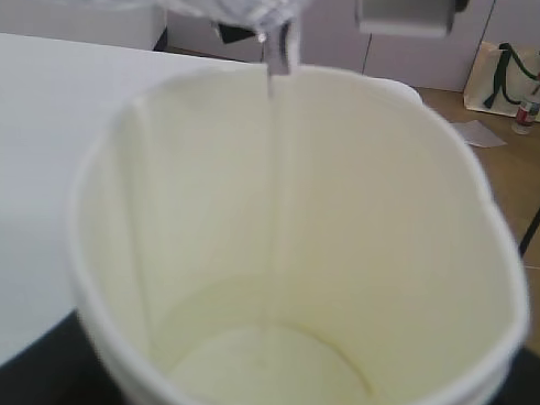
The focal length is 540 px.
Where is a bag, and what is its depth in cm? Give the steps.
Position in the image: (505, 74)
Opposite edges: (513, 116), (525, 49)
Size in the image = sqrt((525 - 513)^2 + (116 - 49)^2) = 68 px
Real size ≈ 24.3 cm
Distance = focal length * real size / size in the image = 540 * 24.3 / 68 = 193.0 cm
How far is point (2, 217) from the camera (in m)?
0.30
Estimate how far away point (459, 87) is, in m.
2.12
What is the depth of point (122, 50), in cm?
49.3
